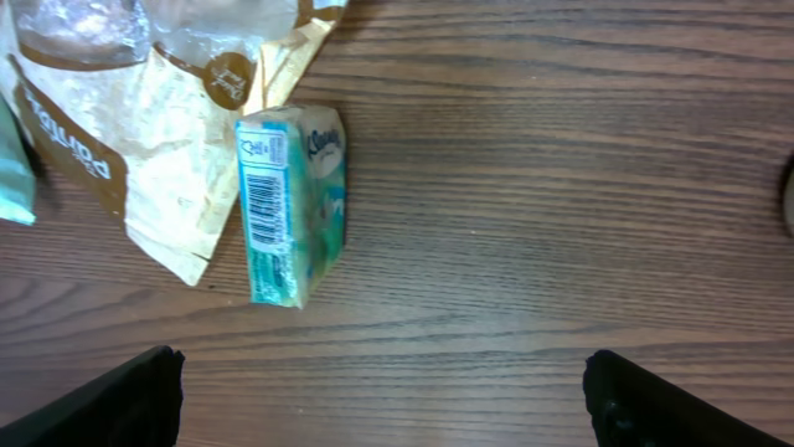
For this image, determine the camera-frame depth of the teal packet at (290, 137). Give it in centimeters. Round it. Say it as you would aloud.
Thirteen centimetres
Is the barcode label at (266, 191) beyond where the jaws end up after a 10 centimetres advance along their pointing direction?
No
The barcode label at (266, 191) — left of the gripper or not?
Yes
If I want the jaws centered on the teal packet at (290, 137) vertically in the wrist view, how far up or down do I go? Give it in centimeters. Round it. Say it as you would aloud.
Up four centimetres
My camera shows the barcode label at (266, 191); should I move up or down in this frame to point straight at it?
Up
